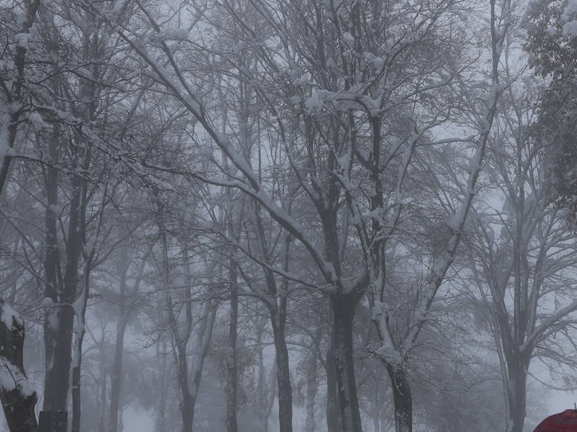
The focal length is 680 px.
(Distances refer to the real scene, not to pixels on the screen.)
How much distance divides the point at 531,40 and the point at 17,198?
19447 millimetres

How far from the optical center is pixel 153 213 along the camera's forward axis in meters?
13.5

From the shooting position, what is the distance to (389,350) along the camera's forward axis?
15.6 m

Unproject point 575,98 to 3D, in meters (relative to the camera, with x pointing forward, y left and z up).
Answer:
(16.97, -7.12, 2.89)

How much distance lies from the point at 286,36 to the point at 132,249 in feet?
74.2

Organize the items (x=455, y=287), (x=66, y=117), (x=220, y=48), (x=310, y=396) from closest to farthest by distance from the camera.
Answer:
1. (x=66, y=117)
2. (x=220, y=48)
3. (x=455, y=287)
4. (x=310, y=396)

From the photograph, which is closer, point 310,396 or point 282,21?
point 282,21

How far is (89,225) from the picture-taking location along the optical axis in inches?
964

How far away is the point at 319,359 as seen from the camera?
90.3ft

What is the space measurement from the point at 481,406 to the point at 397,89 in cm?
2109

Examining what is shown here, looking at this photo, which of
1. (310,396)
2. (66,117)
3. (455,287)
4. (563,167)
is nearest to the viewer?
(66,117)

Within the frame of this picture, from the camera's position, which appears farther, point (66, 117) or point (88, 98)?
point (88, 98)

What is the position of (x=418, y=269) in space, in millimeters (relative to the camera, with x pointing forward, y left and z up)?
(30430, -5867, -2408)

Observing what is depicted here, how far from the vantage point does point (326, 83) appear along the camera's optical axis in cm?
1823

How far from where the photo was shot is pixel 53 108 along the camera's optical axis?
1200 cm

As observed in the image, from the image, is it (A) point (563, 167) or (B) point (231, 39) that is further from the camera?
(B) point (231, 39)

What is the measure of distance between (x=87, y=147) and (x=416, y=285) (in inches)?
488

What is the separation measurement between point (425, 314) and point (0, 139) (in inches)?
389

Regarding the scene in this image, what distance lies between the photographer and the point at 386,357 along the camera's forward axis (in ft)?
51.3

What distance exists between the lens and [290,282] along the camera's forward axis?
2560cm

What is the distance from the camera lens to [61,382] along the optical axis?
1947cm

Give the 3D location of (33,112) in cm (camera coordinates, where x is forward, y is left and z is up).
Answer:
(1222, 442, 177)

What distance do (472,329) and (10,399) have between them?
73.1 feet
